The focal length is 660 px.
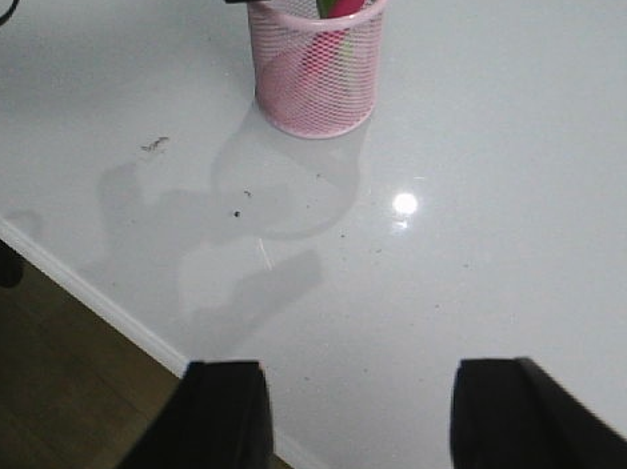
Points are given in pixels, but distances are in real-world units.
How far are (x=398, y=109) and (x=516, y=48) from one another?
0.107 m

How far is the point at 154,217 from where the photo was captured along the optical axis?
39.8cm

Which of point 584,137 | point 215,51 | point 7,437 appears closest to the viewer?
point 584,137

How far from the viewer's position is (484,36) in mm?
476

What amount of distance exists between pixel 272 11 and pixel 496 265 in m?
0.191

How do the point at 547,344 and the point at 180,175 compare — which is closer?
the point at 547,344

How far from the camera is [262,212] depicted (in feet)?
1.313

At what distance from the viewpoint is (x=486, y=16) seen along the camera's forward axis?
0.485 meters

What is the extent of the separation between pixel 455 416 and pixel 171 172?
0.334 m

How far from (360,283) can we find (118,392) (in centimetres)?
85.3

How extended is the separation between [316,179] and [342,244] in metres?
0.049

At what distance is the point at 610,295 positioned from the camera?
1.226 feet

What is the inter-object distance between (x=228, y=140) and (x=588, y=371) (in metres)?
0.256

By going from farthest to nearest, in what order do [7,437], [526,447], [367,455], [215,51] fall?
[7,437] > [215,51] > [367,455] > [526,447]

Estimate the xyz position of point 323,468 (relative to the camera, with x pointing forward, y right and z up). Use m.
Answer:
(0.327, 0.005, -0.116)

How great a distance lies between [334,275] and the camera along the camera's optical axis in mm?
379

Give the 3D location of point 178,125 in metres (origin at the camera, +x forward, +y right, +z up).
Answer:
(0.433, -0.088, 0.071)

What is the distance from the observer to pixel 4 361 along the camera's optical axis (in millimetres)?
1146

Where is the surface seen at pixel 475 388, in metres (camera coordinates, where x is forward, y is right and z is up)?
(0.100, 0.025, -0.024)

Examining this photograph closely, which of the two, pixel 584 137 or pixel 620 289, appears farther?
pixel 584 137

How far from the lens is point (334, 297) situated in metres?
0.372

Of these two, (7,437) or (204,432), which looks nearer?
(204,432)

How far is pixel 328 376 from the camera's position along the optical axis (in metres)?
0.350
